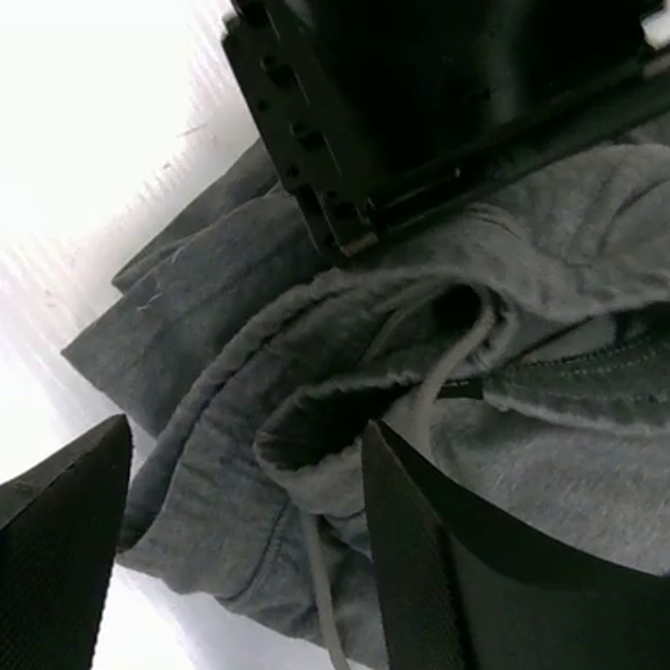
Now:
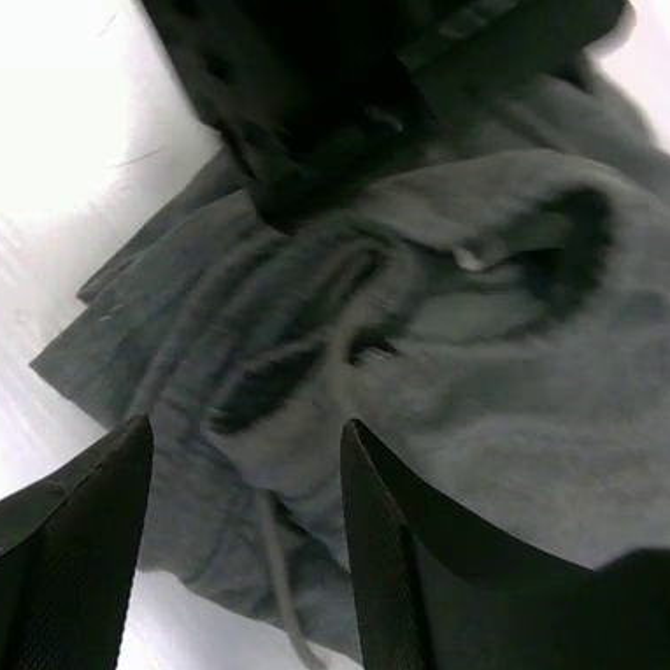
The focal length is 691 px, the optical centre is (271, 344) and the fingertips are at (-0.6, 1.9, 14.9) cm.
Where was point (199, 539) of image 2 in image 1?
[241, 560]
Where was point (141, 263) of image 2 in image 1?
[183, 253]
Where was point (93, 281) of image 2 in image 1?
[131, 267]
